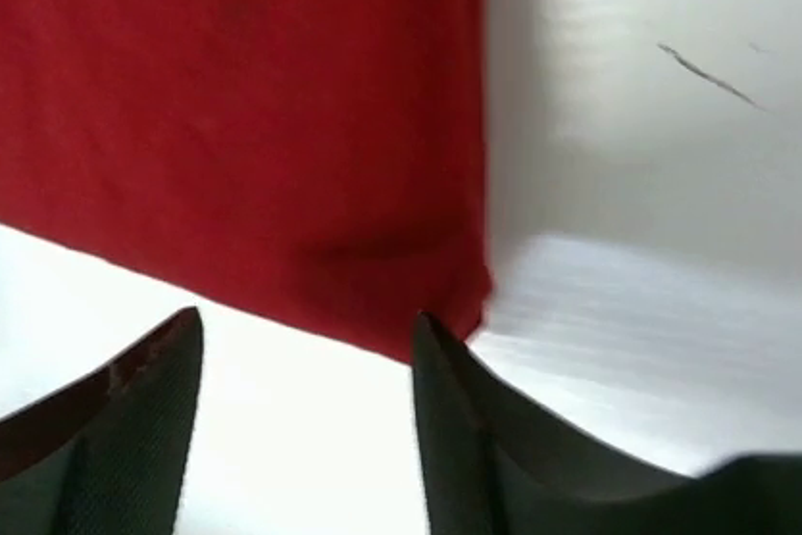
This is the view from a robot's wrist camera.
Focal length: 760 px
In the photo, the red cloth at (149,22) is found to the left of the gripper.
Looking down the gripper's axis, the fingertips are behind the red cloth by 6.1cm.
